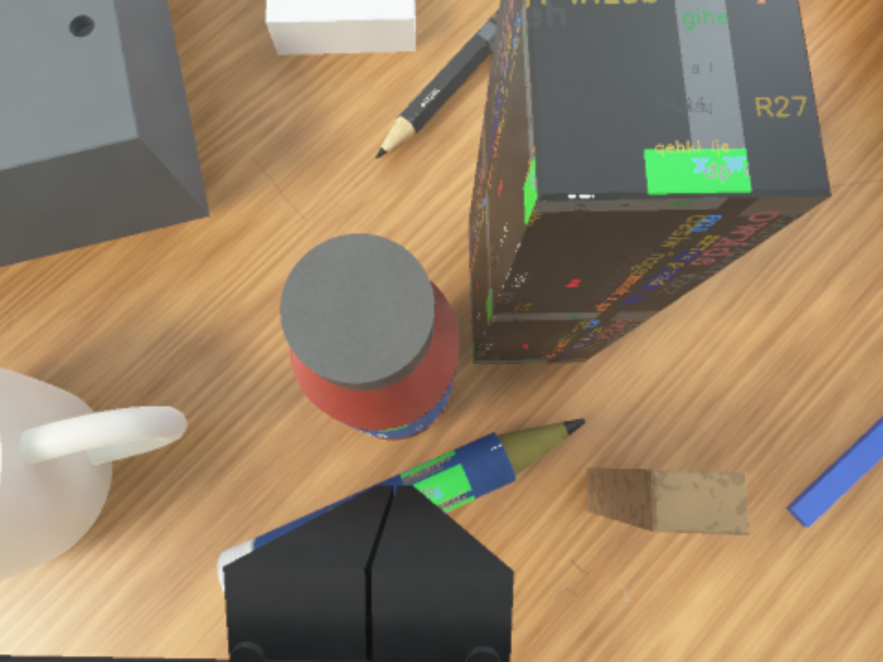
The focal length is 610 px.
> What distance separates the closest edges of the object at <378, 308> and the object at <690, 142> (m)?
0.009 m
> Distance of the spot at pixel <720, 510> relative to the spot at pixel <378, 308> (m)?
0.103 m
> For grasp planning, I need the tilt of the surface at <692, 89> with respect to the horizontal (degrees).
0 deg
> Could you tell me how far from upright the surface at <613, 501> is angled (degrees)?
0 deg
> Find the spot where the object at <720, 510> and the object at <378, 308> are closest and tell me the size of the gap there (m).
0.056 m
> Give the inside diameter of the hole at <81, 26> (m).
0.008 m
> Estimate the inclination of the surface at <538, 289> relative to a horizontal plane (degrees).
90 deg
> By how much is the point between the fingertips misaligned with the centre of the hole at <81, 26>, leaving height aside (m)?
0.179 m
